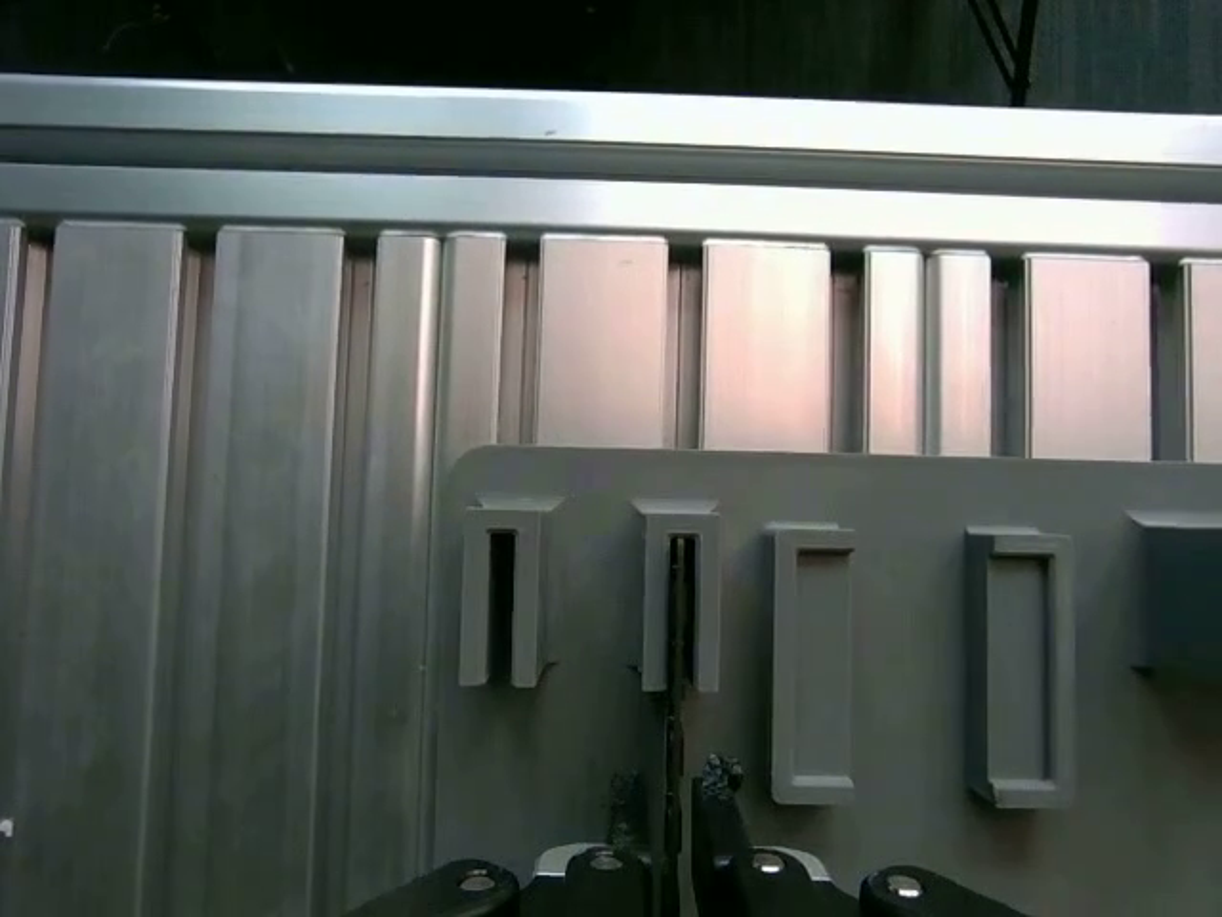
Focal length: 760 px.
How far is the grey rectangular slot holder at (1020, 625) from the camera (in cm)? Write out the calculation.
True span ≈ 6.0 cm
Edge pixels: (1019, 528), (1019, 809)
Apparent span = 809 − 528 = 281 px
Depth = focal length × true span ÷ apparent span = 760 × 6.0 ÷ 281 = 16.2 cm
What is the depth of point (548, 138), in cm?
18.2
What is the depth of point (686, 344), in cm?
18.5
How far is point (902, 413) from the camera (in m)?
0.181
